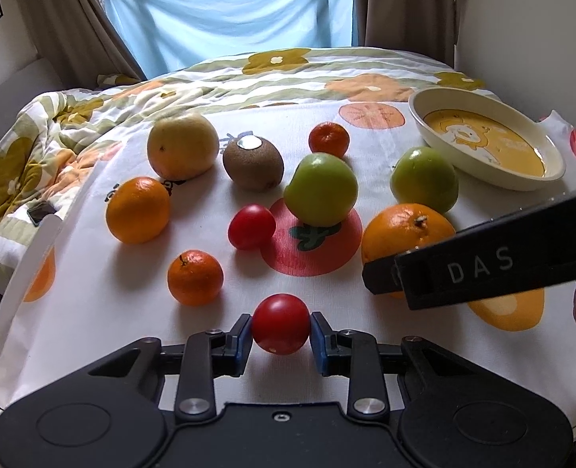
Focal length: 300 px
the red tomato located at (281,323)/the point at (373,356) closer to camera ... point at (373,356)
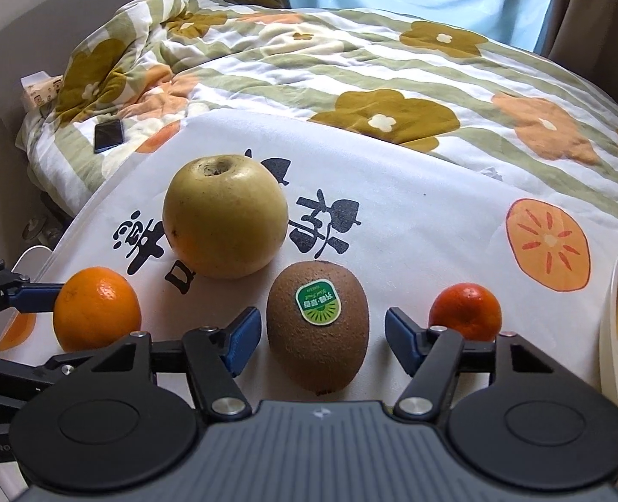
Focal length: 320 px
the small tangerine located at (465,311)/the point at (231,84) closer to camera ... small tangerine located at (465,311)
